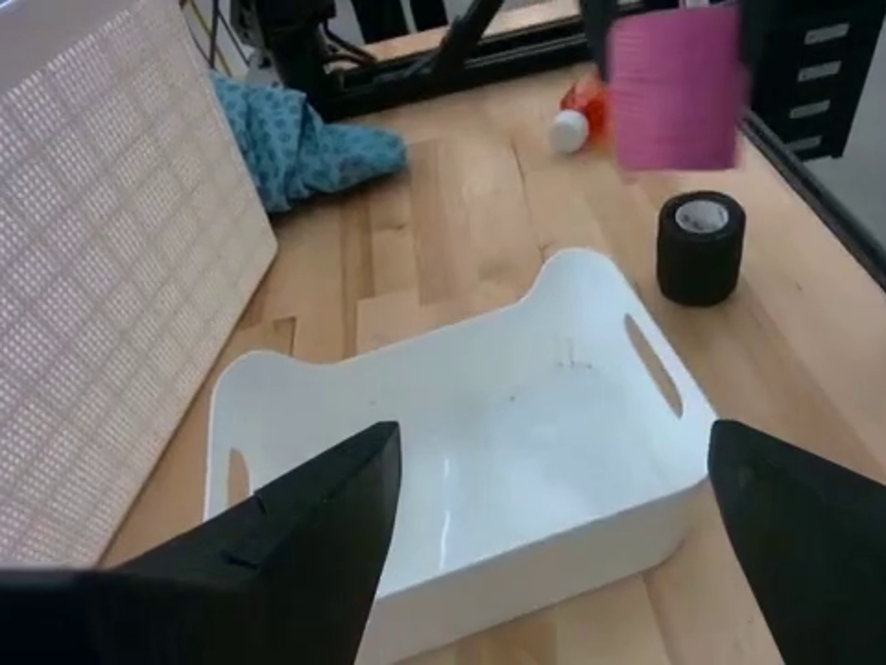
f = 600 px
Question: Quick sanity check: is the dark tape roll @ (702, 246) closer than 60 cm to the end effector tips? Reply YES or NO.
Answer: YES

